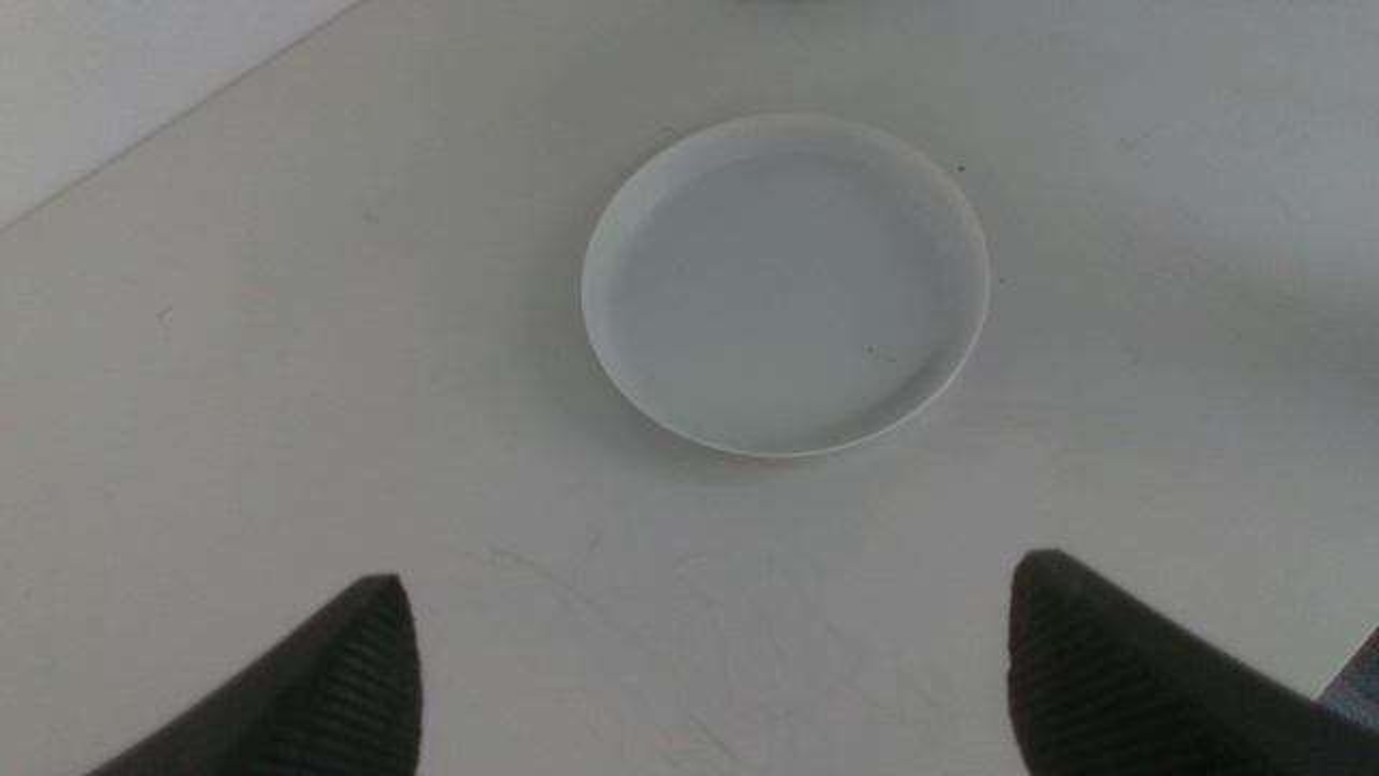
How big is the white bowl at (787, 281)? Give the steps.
True size ≈ 19.1 cm
Edges: (583, 273), (987, 298)
Size in pixels = √((987 − 583)² + (298 − 273)²) = 405 px
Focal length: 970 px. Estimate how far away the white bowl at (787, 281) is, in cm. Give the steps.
Distance = focal length × true size ÷ size in pixels = 970 × 19.1 ÷ 405 = 45.7 cm
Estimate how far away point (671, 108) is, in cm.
54.8
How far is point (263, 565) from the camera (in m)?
0.439
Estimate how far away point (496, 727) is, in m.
0.394
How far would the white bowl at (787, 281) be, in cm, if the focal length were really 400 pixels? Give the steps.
Distance = focal length × true size ÷ size in pixels = 400 × 19.1 ÷ 405 = 18.9 cm
